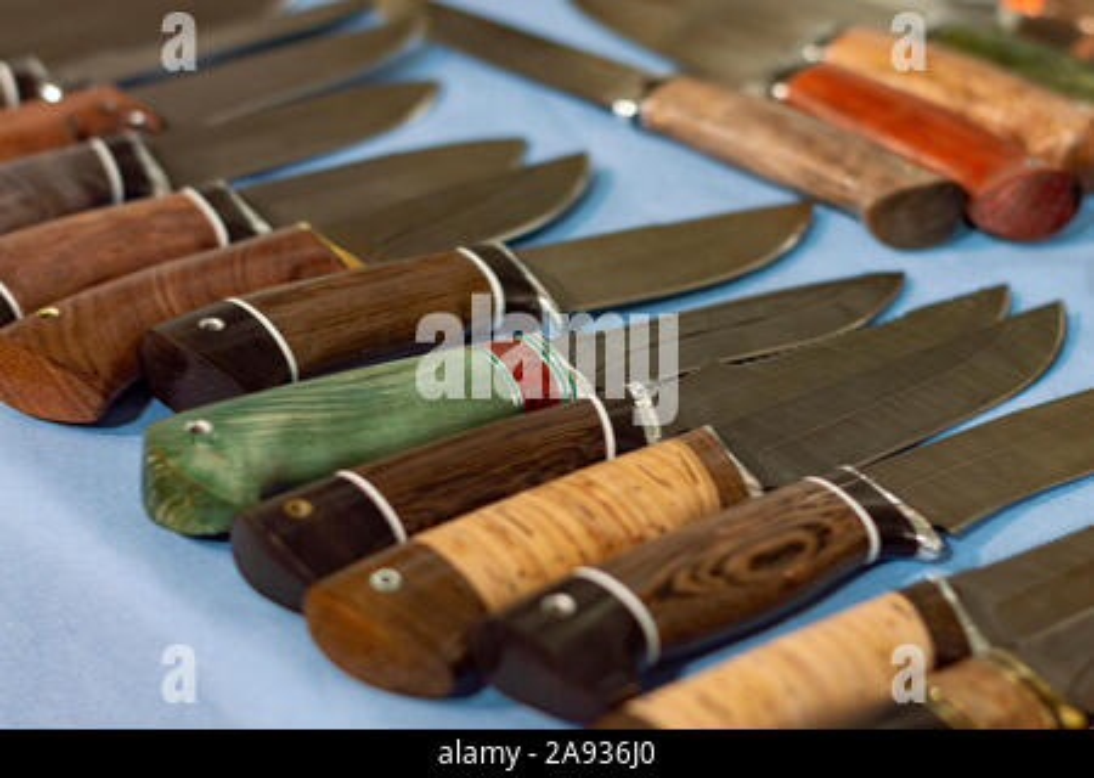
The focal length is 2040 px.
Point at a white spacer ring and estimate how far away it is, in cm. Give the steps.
Position in the image: (630, 606)
Opposite edges: (591, 567), (660, 660)
Size in the image = sqrt((660 - 591)^2 + (660 - 567)^2) = 116 px
Physical size: about 2.8 cm
Depth = focal length * physical size / size in the image = 2040 * 2.8 / 116 = 49.2 cm
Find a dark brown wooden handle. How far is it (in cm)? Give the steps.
Position in the image: (416, 492)
Opposite edges: (237, 560), (630, 409)
Size in the image = sqrt((630 - 237)^2 + (560 - 409)^2) = 421 px
Physical size: about 11.1 cm
Depth = focal length * physical size / size in the image = 2040 * 11.1 / 421 = 53.8 cm
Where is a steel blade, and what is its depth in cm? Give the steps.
Position in the image: (895, 402)
Opposite edges: (740, 458), (1063, 331)
Size in the image = sqrt((1063 - 740)^2 + (458 - 331)^2) = 347 px
Physical size: about 10.4 cm
Depth = focal length * physical size / size in the image = 2040 * 10.4 / 347 = 61.1 cm
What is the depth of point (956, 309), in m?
0.660
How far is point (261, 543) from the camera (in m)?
0.517
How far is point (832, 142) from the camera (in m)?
0.739
